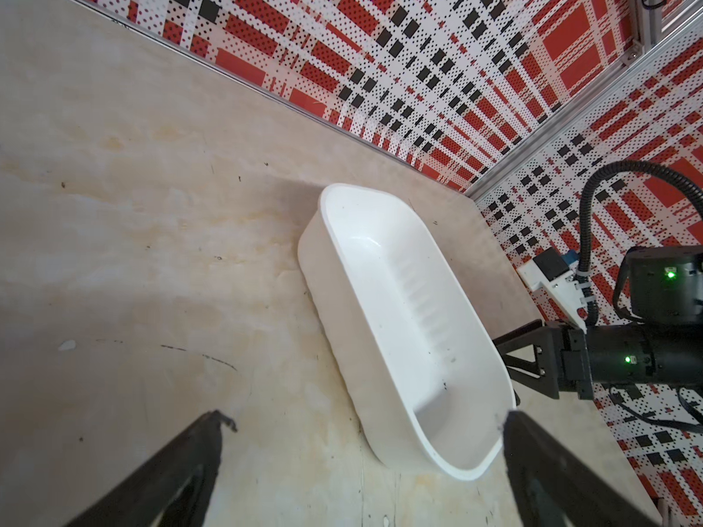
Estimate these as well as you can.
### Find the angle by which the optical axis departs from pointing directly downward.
53°

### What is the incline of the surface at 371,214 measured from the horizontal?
82°

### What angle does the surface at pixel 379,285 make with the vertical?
86°

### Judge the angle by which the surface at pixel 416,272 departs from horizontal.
82°

